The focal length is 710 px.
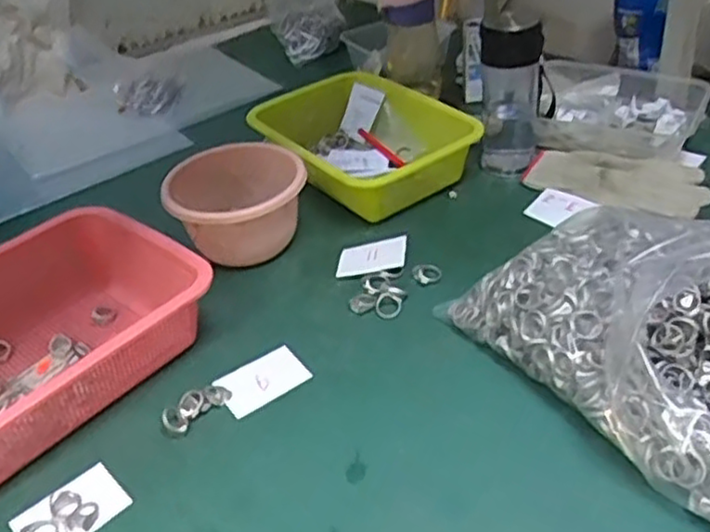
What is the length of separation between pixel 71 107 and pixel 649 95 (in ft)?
2.995

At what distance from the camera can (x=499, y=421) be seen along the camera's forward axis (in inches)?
22.65

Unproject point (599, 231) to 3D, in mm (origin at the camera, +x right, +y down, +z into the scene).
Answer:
(219, -31, 632)

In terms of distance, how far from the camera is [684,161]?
2.855ft

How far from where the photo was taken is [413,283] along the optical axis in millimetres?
726

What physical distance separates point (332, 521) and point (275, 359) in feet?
0.595

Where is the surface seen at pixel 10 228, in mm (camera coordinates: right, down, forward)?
(-427, -47, 890)

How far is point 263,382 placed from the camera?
637 millimetres

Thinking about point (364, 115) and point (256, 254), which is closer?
point (256, 254)

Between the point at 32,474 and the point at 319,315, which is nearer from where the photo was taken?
the point at 32,474

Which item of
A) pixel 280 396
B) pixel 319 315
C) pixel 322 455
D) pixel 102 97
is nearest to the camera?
pixel 322 455

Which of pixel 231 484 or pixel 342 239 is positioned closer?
pixel 231 484

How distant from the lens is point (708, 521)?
0.470 metres

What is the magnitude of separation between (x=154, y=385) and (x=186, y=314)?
0.069 meters

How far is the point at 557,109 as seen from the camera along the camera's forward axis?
3.157 feet

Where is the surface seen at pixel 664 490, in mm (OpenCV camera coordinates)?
(214, 156, 488)

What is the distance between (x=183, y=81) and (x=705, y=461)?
40.48 inches

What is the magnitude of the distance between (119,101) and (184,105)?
105 mm

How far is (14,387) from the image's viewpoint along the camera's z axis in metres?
0.658

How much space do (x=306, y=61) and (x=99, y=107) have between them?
37.7cm

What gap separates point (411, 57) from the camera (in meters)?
1.085

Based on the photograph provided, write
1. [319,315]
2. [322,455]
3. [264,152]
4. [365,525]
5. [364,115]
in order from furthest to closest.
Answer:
[364,115], [264,152], [319,315], [322,455], [365,525]

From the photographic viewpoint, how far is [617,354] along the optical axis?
0.529 meters
